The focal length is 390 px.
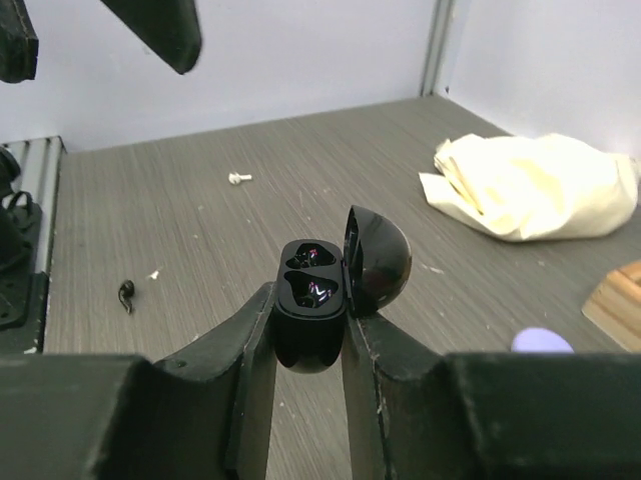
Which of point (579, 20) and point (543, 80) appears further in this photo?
point (543, 80)

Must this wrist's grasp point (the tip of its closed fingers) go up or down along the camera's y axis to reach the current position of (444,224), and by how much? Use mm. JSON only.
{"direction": "up", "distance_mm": 42}

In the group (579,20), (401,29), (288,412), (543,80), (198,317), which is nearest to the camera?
(288,412)

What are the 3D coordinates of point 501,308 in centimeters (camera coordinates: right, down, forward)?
(18.0, 6.2, 37.8)

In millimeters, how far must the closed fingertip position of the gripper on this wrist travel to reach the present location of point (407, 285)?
269

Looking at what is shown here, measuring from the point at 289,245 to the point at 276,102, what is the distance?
2.160ft

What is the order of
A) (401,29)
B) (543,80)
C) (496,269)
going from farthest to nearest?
(401,29), (543,80), (496,269)

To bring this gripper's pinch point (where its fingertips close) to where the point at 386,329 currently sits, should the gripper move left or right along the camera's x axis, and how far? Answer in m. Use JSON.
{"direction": "right", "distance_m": 0.020}

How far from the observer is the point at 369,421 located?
0.065m

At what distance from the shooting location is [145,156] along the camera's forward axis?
0.594 meters

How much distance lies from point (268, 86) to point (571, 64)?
19.06 inches

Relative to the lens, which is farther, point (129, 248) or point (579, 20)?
point (579, 20)

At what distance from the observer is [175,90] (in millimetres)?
652

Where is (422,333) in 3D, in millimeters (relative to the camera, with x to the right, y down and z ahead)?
(97, 80, 355)

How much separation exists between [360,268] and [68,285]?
38.7 centimetres

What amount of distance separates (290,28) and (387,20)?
0.630ft

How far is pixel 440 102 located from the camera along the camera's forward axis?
774mm

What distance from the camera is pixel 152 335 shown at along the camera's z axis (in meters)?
0.348

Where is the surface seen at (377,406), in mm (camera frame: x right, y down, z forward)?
(9, 24, 58)

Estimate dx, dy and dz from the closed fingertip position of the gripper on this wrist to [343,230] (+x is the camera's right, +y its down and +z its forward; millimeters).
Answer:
(35, -34, 315)

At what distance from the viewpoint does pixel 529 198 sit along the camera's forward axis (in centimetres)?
44.7

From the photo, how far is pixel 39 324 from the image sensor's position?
0.353 m

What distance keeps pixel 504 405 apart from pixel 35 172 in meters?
0.666

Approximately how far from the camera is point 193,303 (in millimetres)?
376

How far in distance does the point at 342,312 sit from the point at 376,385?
0.049 m

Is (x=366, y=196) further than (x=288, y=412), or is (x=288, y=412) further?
(x=366, y=196)

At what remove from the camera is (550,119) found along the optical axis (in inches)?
24.83
